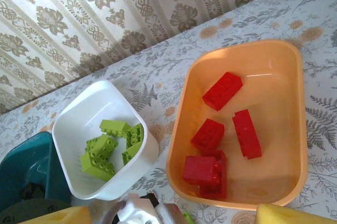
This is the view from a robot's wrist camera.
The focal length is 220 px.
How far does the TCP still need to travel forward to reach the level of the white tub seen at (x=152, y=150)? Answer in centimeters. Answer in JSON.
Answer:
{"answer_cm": 24.0}
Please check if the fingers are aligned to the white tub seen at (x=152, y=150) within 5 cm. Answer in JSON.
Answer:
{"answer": false}
